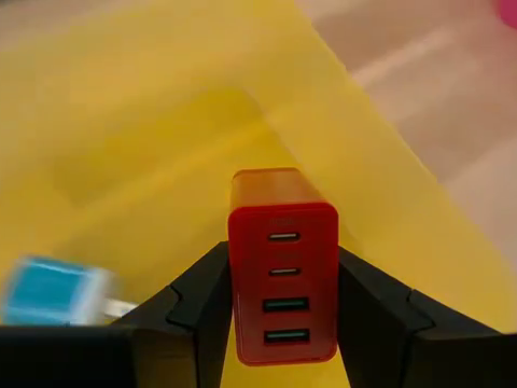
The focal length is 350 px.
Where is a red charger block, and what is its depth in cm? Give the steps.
Location: (281, 220)
Opposite edges: (231, 266), (337, 266)
Size in pixels = 337 - 231 = 106 px
Actual size ≈ 2.7 cm
Depth = focal length · actual size / size in pixels = 350 · 2.7 / 106 = 8.9 cm
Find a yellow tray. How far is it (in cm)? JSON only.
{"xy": [78, 139], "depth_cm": 18.6}
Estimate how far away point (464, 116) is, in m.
0.238
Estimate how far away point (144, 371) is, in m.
0.039
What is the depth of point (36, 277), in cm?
13.6
